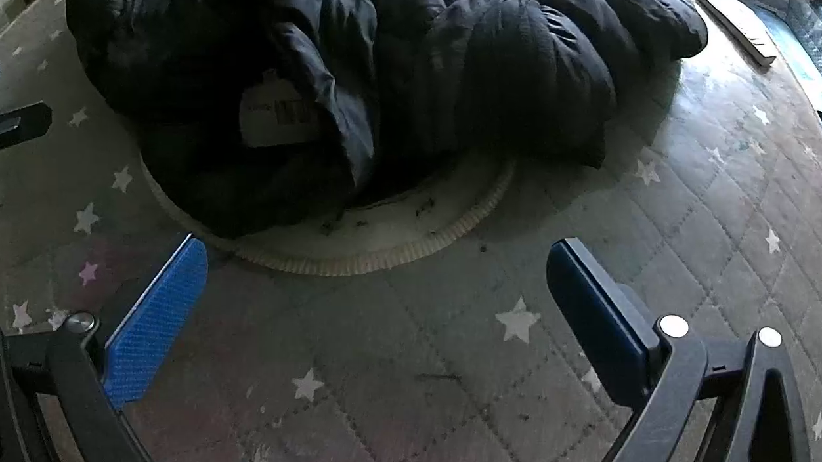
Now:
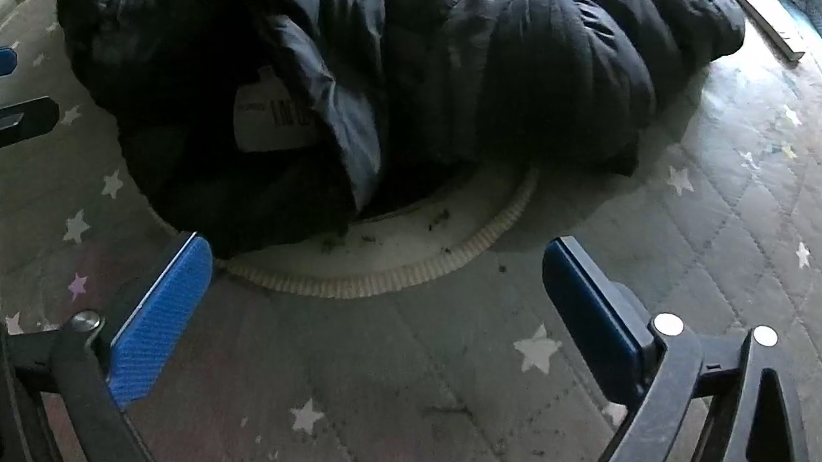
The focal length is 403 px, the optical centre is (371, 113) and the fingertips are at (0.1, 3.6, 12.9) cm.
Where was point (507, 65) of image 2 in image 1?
[482, 68]
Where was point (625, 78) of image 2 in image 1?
[585, 75]
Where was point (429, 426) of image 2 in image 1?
[422, 393]
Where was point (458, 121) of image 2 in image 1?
[440, 116]
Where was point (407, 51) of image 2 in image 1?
[396, 55]
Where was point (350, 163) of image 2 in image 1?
[350, 150]
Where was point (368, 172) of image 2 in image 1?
[365, 161]
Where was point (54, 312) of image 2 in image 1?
[64, 298]
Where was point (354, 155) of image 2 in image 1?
[353, 143]
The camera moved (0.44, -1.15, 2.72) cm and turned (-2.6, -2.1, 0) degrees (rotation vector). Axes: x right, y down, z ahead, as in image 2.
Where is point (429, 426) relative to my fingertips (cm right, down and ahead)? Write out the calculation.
In image 1: (422, 393)
Lens distortion: too large to triangulate
Depth by eye ≈ 13.7 cm
Right of the camera ≈ 2.6 cm
Down from the camera ≈ 13.9 cm
Offset = (right, down, depth) - fingertips = (2.6, 13.9, 13.7) - (0.1, 3.6, 12.9) = (2.5, 10.3, 0.8) cm
Would the fingertips close on that exact spot? no
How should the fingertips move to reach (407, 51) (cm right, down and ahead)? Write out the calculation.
In image 1: (396, 55)
Lens distortion: small
Corrected for the turn = (396, 55) rotated by (2.6, 2.1, 0) degrees = (411, 36)
Parallax in y = 36 - 51 = -15 px
Pixels from centre = 36 - 113 = -77 px
Depth = (focal length × move down - pixels from centre × move ahead) / parallax = (403 × (-1.15) - (-77) × 2.72) / (-15) = (-463.45 - (-209.44)) / (-15) = -254.01 / (-15) = 16.9 cm
Right of the camera = (x - centre x) × depth / focal length = (407 - 371) × 16.9 / 403 = 1.5 cm
Down from the camera = (y - centre y) × depth / focal length = (51 - 113) × 16.9 / 403 = -2.6 cm
Offset = (right, down, depth) - fingertips = (1.5, -2.6, 16.9) - (0.1, 3.6, 12.9) = (1.4, -6.2, 4.0) cm
Would the fingertips close on that exact spot? no
